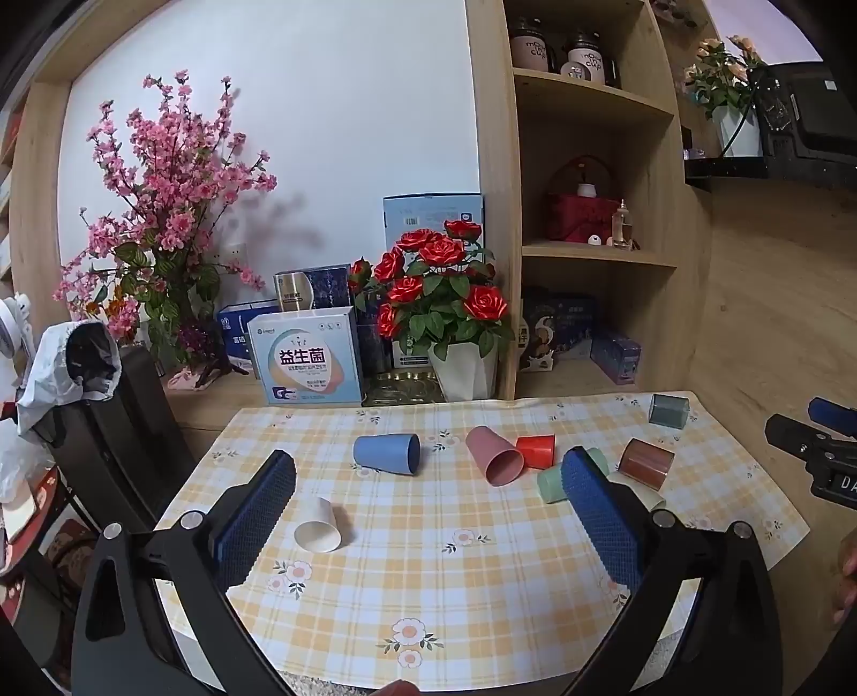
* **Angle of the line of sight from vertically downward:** 68°
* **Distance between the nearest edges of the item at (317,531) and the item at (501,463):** 9 inches
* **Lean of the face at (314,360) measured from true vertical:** 1°
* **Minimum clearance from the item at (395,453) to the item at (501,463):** 3 inches
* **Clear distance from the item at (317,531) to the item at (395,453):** 5 inches
